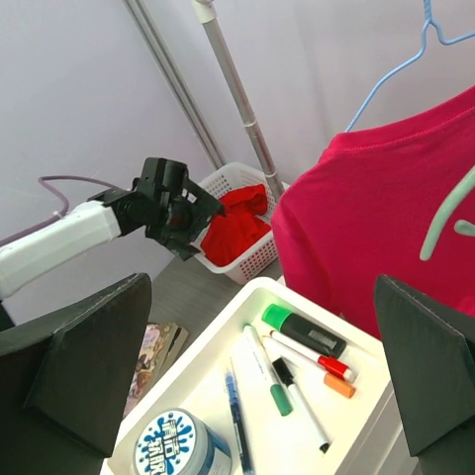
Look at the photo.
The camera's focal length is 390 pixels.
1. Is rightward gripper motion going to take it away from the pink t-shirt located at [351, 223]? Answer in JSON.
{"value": false}
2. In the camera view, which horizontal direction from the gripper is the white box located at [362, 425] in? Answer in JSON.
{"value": "right"}
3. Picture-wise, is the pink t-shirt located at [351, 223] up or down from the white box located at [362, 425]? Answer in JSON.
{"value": "up"}
